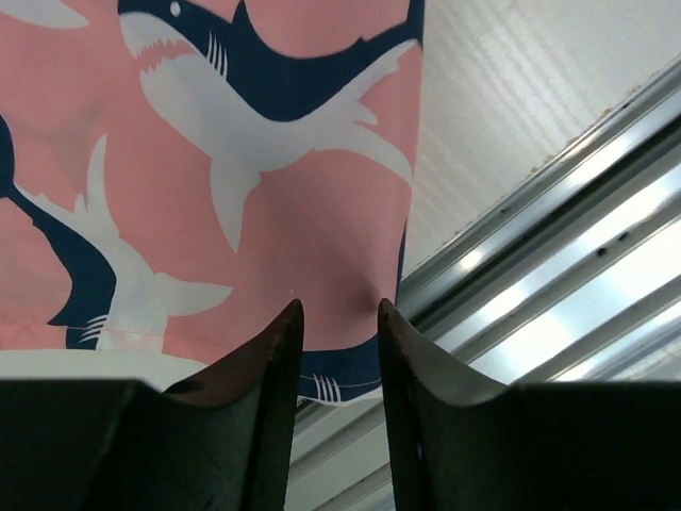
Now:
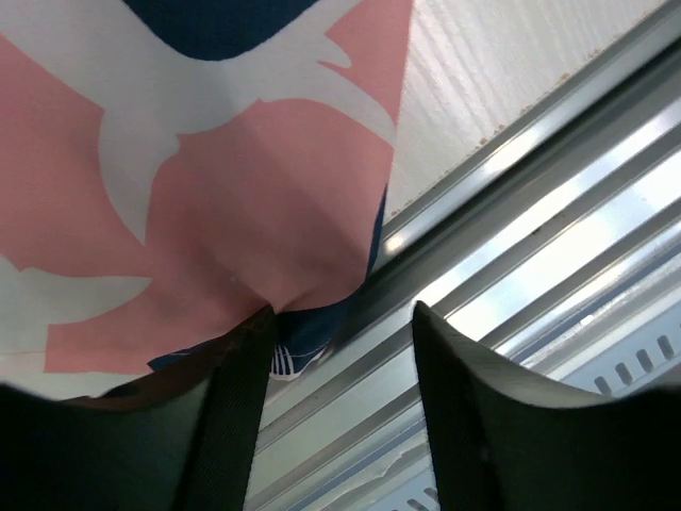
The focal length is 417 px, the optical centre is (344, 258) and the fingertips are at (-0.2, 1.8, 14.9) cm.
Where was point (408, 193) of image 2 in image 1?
[465, 214]
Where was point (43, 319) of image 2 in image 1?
[165, 311]
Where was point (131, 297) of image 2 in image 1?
[219, 302]
